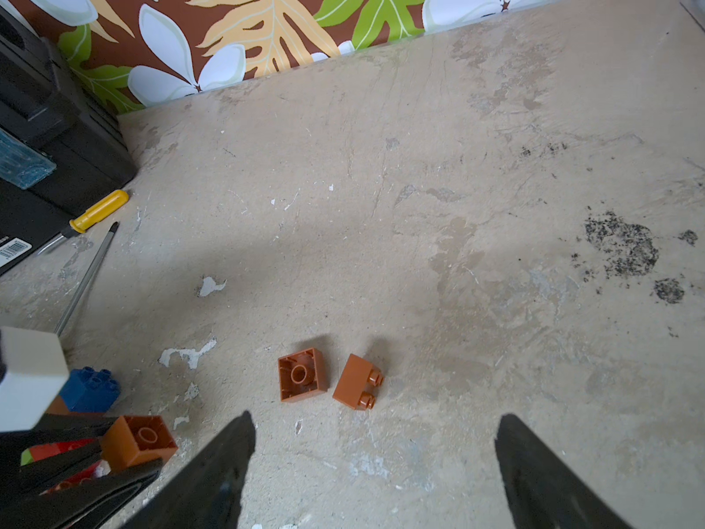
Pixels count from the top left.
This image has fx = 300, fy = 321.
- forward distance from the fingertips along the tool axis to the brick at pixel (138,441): 6.3 centimetres
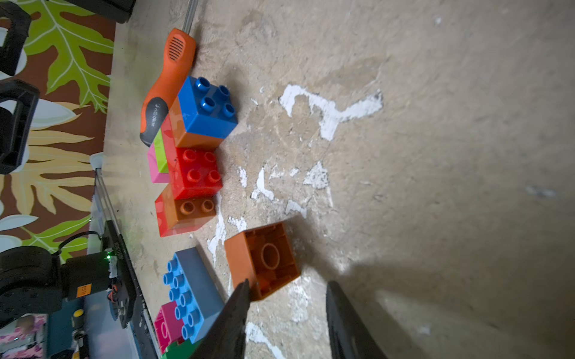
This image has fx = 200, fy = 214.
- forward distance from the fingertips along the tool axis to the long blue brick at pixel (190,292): 4.5 centimetres
